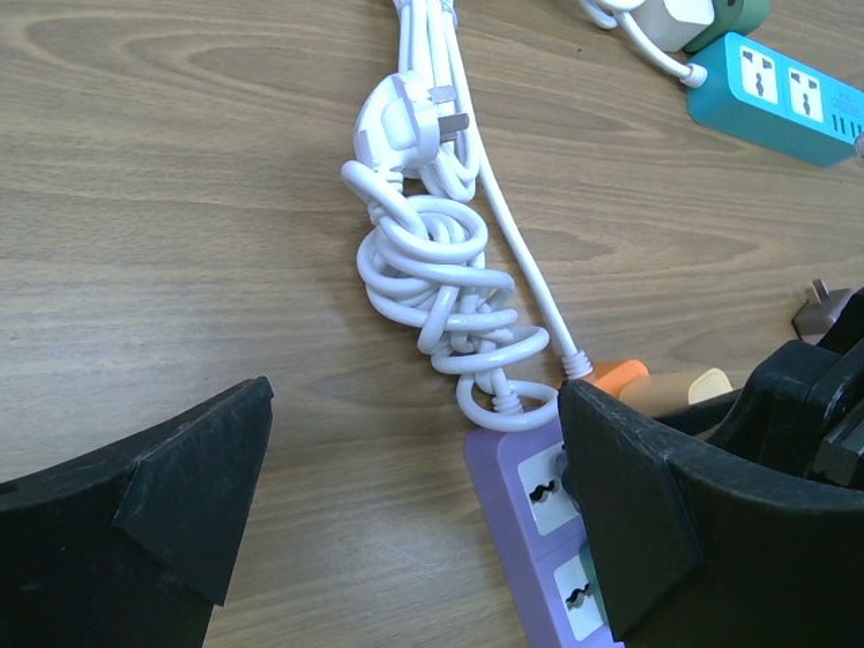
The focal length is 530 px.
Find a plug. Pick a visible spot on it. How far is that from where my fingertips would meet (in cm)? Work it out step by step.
Where the fingertips would meet: pixel (415, 389), depth: about 14.9 cm
Plug: pixel (400, 131), depth: about 19.7 cm
Ahead = object depth - fingertip depth = 19.7 - 14.9 = 4.8 cm
Right of the fingertips: about -0.8 cm
Down from the fingertips: about -9.1 cm
Straight-line distance = sqrt(ahead^2 + right^2 + down^2) = sqrt(4.8^2 + (-0.8)^2 + (-9.1)^2) = 10.3 cm
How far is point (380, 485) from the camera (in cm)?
23.4
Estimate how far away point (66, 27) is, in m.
0.207
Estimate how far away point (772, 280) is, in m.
0.369
